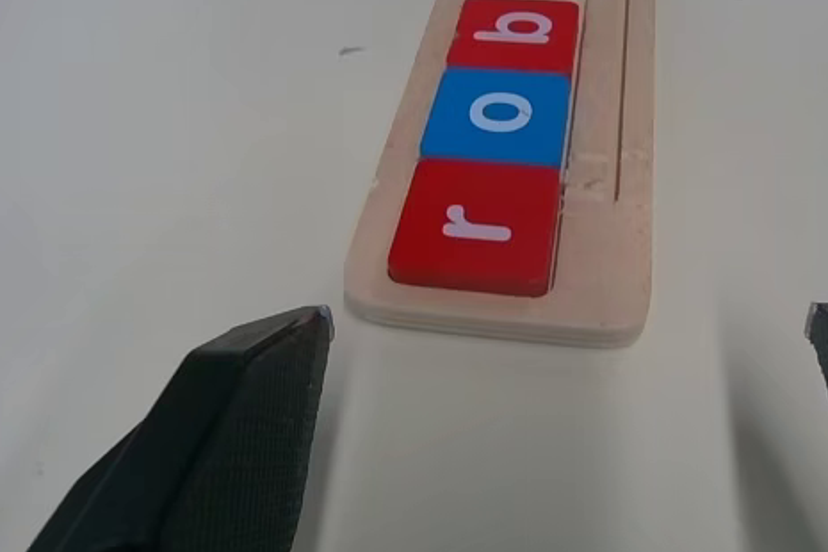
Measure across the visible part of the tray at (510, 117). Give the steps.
Actual span ≈ 5.7 cm
Endpoints: (396, 114), (653, 121)
Apparent span = √((653 - 396)² + (121 - 114)²) = 257 px
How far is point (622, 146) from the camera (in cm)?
15.1
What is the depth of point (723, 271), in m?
0.14
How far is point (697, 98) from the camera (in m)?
0.17
